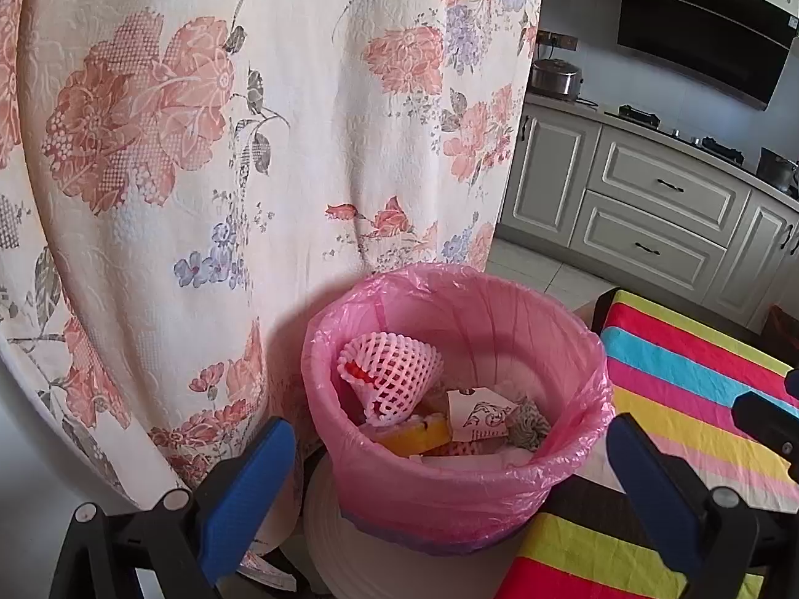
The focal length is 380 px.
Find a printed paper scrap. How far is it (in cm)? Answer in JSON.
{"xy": [481, 414], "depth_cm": 33.1}
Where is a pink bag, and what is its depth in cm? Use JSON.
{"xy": [453, 500], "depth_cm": 20.6}
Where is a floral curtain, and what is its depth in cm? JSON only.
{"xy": [207, 125], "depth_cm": 14.0}
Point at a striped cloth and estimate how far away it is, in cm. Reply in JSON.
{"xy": [687, 377], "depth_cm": 40.6}
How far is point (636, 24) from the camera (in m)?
1.342
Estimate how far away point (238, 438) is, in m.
0.227
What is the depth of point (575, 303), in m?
1.624
